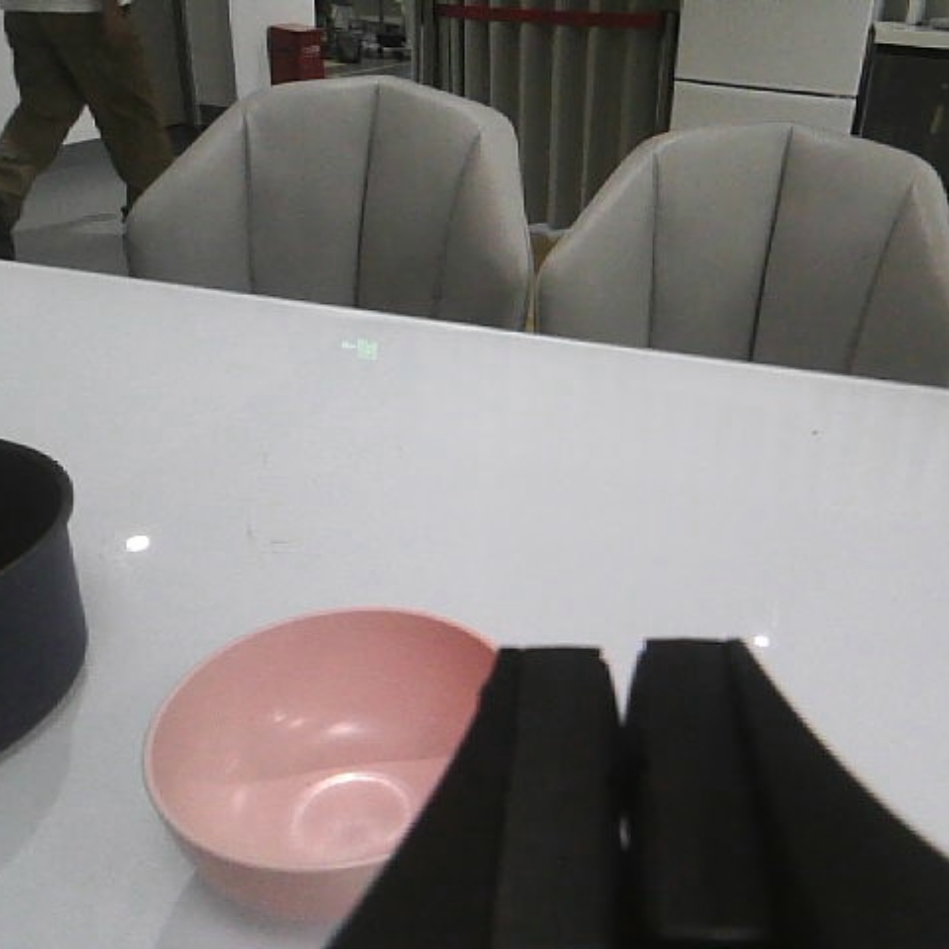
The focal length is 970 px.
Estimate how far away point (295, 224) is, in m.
1.210
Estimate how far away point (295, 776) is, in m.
0.386
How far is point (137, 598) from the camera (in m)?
0.510
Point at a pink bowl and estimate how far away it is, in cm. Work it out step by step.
Location: (299, 750)
Endpoints: (209, 881), (390, 609)
Apparent span = √((390 − 209)² + (881 − 609)²) = 327 px
Physical span ≈ 13.0 cm
Distance = focal length × physical span ÷ apparent span = 970 × 13.0 ÷ 327 = 38.6 cm
